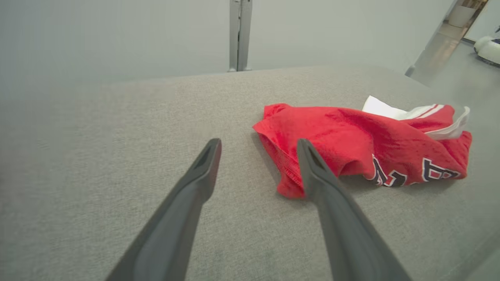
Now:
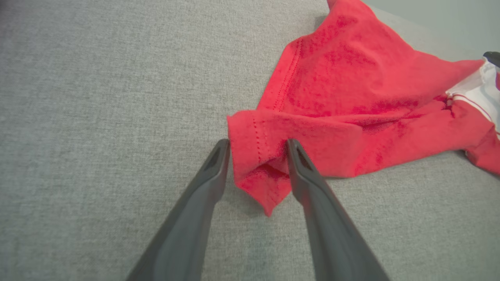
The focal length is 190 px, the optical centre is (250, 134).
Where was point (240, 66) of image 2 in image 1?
[157, 168]
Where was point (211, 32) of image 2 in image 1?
[135, 150]
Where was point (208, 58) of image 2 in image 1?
[133, 171]
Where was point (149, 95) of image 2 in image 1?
[92, 213]
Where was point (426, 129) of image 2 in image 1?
hidden
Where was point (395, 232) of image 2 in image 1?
[293, 255]
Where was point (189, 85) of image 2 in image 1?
[120, 196]
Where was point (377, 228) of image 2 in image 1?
[275, 257]
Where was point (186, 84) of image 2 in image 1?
[118, 196]
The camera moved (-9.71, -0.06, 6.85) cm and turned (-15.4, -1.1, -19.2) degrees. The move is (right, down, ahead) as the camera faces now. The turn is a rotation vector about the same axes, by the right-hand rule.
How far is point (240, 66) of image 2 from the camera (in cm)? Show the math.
In image 1: (157, 168)
Lens distortion: small
Without the rotation = (157, 168) rotated by (15.4, 1.1, 19.2) degrees = (163, 85)
Shift in x = 163 - 240 = -77 px
Pixels from centre = 163 - 250 = -87 px
Depth = (focal length × move right - pixels from centre × move ahead) / shift = (190 × (-9.71) - (-87) × 6.85) / (-77) = (-1844.9 - (-595.95)) / (-77) = -1248.95 / (-77) = 16.2 cm
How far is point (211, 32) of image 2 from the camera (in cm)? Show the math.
In image 1: (135, 150)
Lens distortion: small
Without the rotation = (135, 150) rotated by (15.4, 1.1, 19.2) degrees = (145, 60)
Shift in x = 145 - 211 = -66 px
Pixels from centre = 145 - 250 = -105 px
Depth = (focal length × move right - pixels from centre × move ahead) / shift = (190 × (-9.71) - (-105) × 6.85) / (-66) = (-1844.9 - (-719.25)) / (-66) = -1125.65 / (-66) = 17.1 cm
